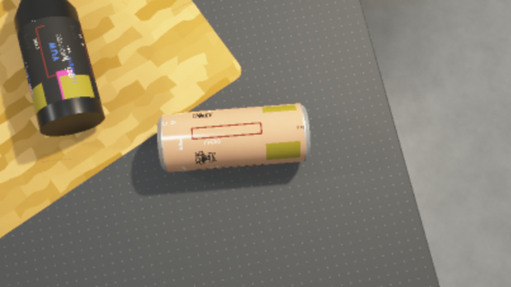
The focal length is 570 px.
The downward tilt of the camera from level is 78 deg.
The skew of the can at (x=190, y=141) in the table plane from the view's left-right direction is 5 deg.
